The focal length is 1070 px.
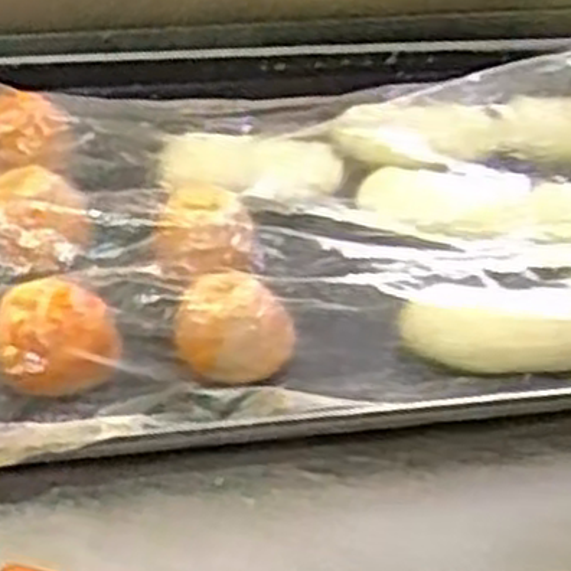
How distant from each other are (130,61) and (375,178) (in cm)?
23.0

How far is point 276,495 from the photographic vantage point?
60.3 centimetres

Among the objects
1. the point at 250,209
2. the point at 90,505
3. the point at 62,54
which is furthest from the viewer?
the point at 62,54

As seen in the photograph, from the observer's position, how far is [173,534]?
58.5 cm

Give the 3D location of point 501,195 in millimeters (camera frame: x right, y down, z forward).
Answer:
(157, -65, 770)

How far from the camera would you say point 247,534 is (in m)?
0.584

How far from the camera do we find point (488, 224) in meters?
0.746

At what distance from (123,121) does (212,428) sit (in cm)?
28.5

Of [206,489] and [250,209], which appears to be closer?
[206,489]

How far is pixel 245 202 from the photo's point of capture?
70.9 centimetres

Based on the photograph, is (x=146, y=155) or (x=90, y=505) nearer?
(x=90, y=505)

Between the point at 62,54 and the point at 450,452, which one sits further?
the point at 62,54

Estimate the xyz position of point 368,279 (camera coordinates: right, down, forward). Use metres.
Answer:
(0.052, -0.004, 0.667)

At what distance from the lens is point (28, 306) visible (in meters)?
0.638

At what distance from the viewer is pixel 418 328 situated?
0.655 m

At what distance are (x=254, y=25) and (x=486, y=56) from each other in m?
0.196

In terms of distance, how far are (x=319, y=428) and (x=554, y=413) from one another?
0.151 meters

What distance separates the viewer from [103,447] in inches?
23.28

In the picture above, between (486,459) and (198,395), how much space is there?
0.176m

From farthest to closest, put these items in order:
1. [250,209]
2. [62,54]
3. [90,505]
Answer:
[62,54] → [250,209] → [90,505]

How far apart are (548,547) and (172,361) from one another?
0.789ft

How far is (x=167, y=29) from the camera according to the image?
883mm

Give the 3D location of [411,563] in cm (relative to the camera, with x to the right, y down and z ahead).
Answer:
(6.8, 14.9, 58.1)
